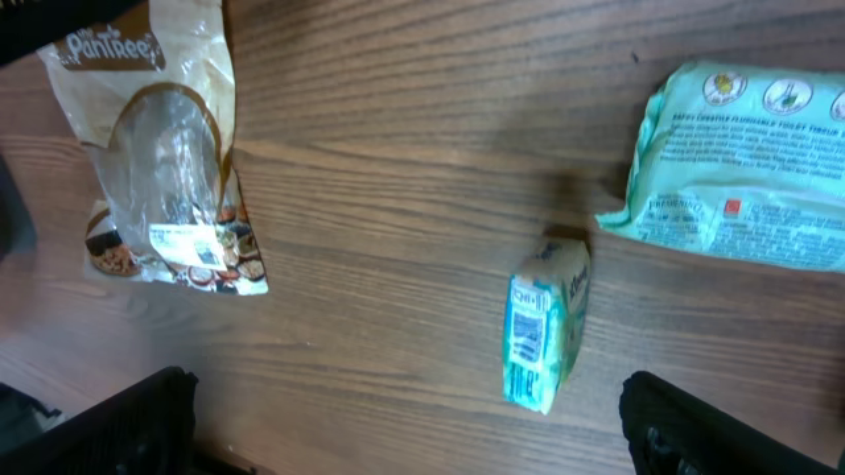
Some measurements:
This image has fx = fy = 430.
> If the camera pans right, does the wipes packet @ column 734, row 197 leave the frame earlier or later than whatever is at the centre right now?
later
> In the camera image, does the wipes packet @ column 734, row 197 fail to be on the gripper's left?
yes
